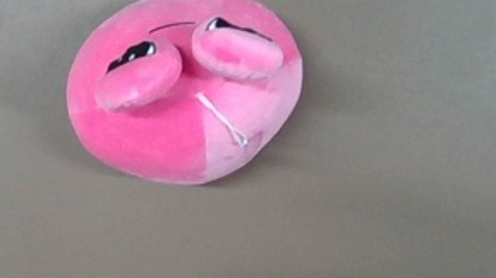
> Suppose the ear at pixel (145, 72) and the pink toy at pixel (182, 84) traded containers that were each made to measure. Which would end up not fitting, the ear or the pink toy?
the pink toy
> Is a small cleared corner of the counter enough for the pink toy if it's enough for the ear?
no
